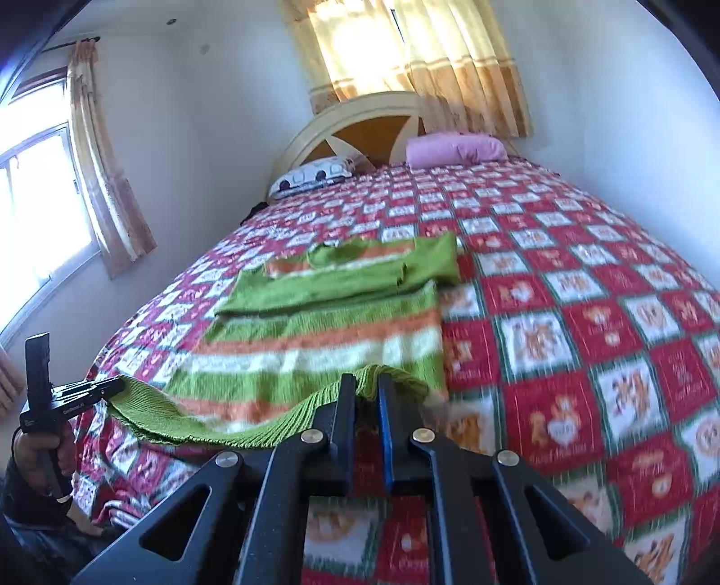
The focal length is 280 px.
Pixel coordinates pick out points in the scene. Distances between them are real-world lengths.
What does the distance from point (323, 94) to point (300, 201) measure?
934mm

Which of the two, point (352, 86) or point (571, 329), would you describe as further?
point (352, 86)

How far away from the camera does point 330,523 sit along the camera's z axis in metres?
0.170

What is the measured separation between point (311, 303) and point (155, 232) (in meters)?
1.773

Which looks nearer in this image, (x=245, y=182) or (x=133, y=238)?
(x=133, y=238)

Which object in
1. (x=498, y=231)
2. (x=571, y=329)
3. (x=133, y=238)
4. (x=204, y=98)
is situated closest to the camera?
(x=571, y=329)

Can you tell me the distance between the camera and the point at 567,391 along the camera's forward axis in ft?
0.646

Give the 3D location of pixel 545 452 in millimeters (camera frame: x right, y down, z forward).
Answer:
(150, 118, 168)

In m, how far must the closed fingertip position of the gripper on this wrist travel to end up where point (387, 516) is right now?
0.125

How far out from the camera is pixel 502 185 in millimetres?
778

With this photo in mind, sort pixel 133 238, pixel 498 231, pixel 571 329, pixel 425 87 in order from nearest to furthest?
pixel 571 329 → pixel 498 231 → pixel 133 238 → pixel 425 87

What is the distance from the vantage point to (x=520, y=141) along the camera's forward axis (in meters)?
1.432

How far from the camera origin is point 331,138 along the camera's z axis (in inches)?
65.93

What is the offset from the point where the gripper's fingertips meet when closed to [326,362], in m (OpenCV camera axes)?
(-0.042, 0.024, 0.178)

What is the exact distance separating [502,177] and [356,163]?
102.0 centimetres

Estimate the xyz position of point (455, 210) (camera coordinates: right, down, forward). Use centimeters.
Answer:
(23.7, -25.5, 65.4)

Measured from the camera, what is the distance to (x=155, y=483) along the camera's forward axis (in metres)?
0.199

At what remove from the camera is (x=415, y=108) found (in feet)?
4.738

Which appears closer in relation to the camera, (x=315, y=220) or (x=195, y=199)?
(x=315, y=220)

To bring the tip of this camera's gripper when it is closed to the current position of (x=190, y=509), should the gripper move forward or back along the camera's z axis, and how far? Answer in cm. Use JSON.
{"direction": "back", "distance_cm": 8.6}

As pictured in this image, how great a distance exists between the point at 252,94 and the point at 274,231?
159.3 cm

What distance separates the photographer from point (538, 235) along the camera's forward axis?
0.452m

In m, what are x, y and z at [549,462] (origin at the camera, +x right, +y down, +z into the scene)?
(0.151, 0.124, 0.160)

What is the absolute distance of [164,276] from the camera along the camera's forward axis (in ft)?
4.997

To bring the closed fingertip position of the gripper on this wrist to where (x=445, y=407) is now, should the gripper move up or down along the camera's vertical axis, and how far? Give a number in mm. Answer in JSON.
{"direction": "down", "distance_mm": 52}

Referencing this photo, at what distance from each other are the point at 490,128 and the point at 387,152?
0.733 m

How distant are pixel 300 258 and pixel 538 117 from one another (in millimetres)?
1974
